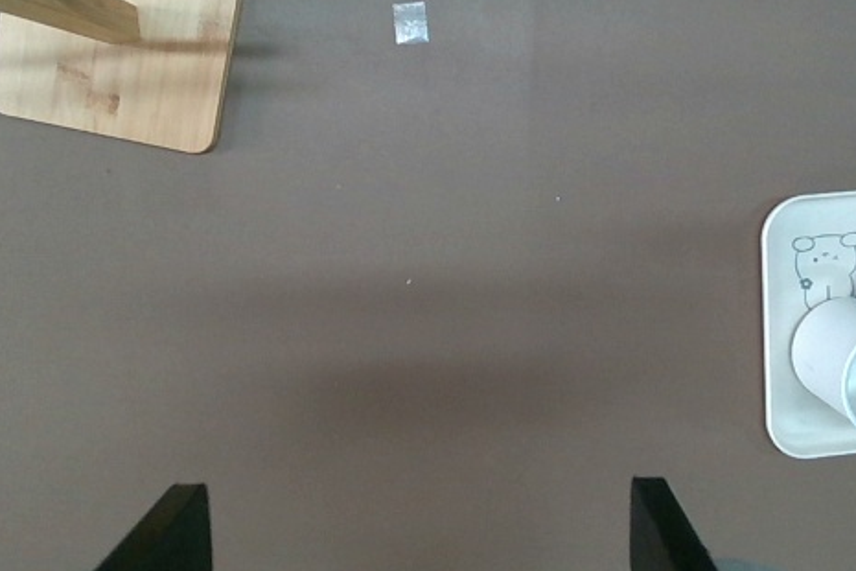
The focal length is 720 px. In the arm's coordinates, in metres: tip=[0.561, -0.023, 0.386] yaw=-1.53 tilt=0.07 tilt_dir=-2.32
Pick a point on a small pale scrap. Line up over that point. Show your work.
Small pale scrap: pixel (411, 23)
Where the gripper would land: (430, 238)
Gap right in the image ~ -0.010 m
Gap up in the image ~ 0.162 m
Image right, in the arm's axes = (cos(yaw), sin(yaw)) = (cos(-1.53), sin(-1.53)) = (0.041, -0.999)
Image up, in the arm's axes = (-sin(yaw), cos(yaw)) = (0.999, 0.041)
Move = gap right * image right + gap up * image up = -0.010 * (0.041, -0.999) + 0.162 * (0.999, 0.041) = (0.161, 0.017) m
Target = tip + move = (0.561, -0.023) + (0.161, 0.017) = (0.722, -0.006) m
Distance to move = sqrt(0.161**2 + 0.017**2) = 0.162 m
Lined up already (within 0.02 m)? 0.162 >= 0.02, so no
